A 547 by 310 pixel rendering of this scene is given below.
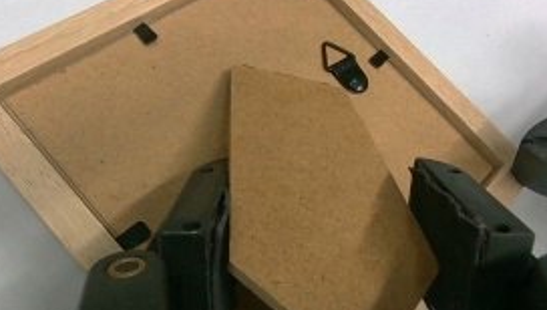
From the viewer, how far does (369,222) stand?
0.259ft

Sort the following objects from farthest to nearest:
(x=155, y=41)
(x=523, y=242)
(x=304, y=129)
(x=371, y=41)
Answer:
(x=371, y=41) → (x=155, y=41) → (x=304, y=129) → (x=523, y=242)

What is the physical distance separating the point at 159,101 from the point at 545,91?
0.178 meters

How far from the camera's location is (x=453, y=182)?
3.08 inches

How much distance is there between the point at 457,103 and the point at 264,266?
0.101 m

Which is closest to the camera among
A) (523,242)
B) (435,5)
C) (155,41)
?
(523,242)

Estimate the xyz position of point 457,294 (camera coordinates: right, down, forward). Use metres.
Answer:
(0.029, 0.022, 0.067)

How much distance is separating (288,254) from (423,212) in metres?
0.029

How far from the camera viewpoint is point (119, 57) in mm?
121

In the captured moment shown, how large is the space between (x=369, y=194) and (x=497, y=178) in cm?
6.8

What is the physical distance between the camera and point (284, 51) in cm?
13.6

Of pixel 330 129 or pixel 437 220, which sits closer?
pixel 437 220

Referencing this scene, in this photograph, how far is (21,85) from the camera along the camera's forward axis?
11.0 centimetres

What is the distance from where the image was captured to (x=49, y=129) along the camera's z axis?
4.24 inches

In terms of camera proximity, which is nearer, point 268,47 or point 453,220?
point 453,220

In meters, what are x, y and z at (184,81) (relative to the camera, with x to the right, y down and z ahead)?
(-0.025, -0.020, 0.123)

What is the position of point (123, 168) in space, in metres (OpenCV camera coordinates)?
(-0.037, 0.003, 0.108)

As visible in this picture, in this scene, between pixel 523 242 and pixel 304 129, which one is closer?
pixel 523 242

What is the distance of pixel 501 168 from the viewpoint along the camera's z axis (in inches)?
5.28

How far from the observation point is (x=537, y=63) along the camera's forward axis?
0.681 feet

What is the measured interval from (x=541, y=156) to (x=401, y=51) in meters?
0.054

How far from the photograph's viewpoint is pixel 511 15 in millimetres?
218
